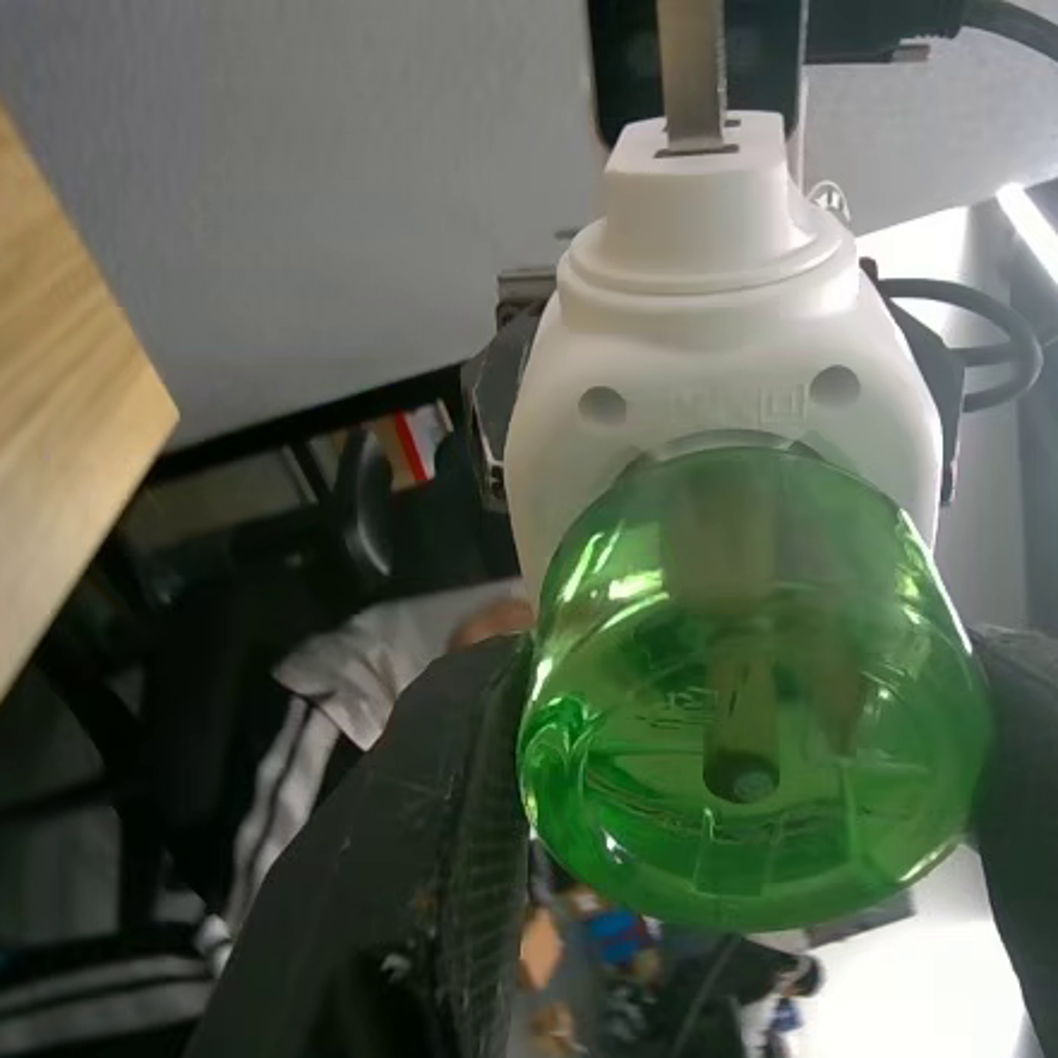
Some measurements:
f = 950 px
[request] In the real world, how wide is the green liquid bottle? Round it.
[reply] Maybe 0.04 m.
